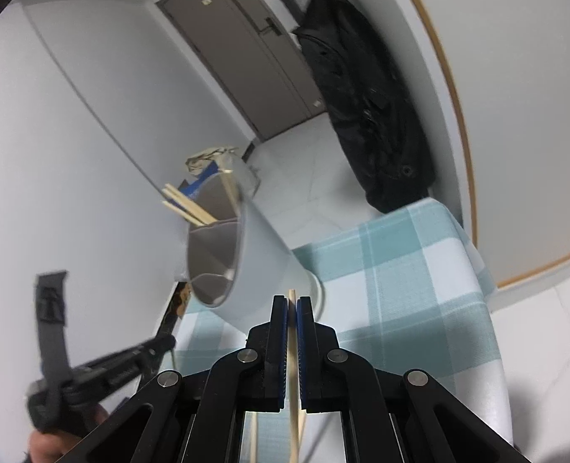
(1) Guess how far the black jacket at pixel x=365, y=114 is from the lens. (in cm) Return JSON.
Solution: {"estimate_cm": 36.9}
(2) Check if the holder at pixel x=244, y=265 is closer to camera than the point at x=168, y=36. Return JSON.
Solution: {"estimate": true}
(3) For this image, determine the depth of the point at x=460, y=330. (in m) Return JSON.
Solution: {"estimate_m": 0.181}
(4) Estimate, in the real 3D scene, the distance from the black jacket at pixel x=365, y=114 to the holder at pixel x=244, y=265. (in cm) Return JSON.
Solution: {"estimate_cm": 31.0}
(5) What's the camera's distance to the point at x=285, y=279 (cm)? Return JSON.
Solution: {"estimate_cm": 25.5}
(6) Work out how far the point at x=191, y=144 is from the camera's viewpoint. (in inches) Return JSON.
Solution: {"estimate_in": 70.4}
